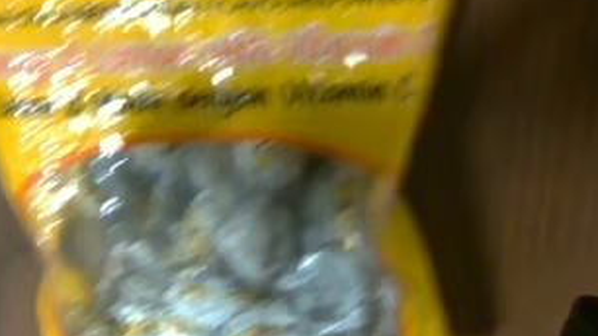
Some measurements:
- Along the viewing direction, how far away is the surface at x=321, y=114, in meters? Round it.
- Maybe 0.12m.
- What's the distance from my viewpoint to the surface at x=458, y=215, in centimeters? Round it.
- The camera is 17cm from the surface at x=458, y=215.
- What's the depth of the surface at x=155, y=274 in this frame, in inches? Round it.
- I'd say 6in.
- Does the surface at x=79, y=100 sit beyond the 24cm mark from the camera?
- No.
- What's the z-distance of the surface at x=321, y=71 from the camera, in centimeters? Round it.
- 11cm, roughly.
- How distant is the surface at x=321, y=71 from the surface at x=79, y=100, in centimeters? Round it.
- That's roughly 5cm.
